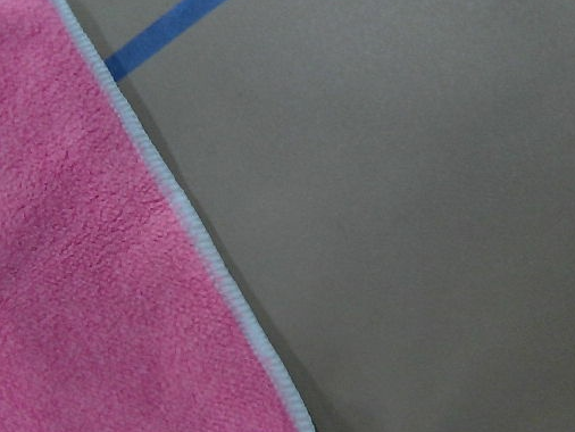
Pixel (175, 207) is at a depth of 18.4cm.
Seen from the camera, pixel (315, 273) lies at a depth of 17.0cm.
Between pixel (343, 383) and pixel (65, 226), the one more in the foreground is pixel (343, 383).
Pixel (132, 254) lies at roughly 18.9cm from the camera.
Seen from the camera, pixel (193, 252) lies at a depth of 18.1cm.
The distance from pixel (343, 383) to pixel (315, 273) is 3.6cm.
